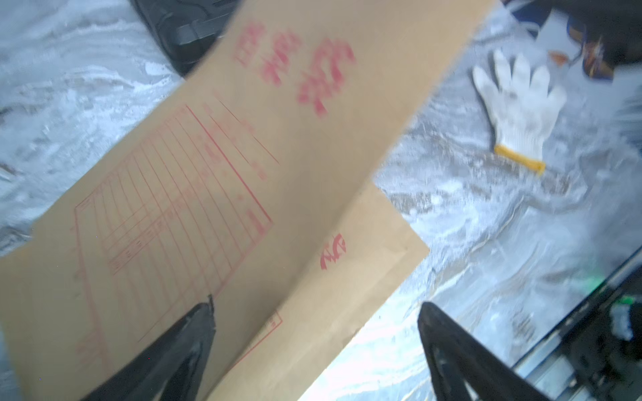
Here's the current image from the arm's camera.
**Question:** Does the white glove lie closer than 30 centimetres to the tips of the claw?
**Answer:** no

